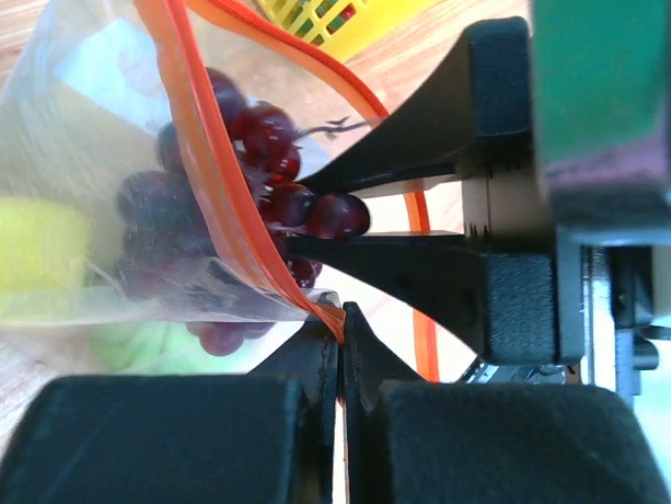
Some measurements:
Q: Estimate the camera's range to point (471, 102).
a) 7.9 cm b) 4.9 cm c) 3.1 cm
A: a
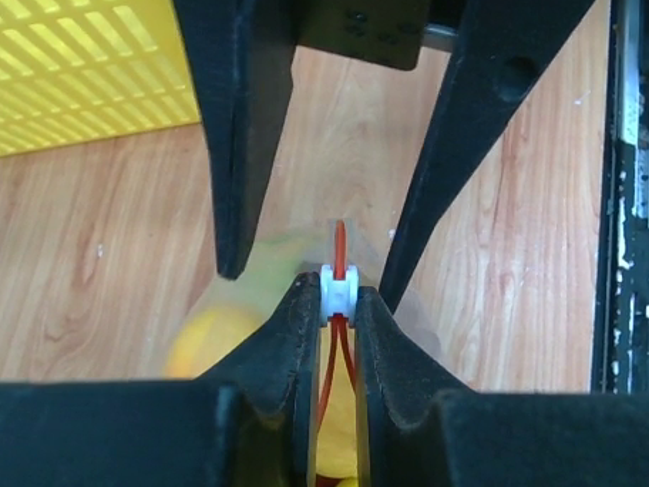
Q: Estimate the camera's range to point (123, 207).
a) 21.1 cm b) 42.9 cm c) 87.4 cm d) 10.3 cm
A: b
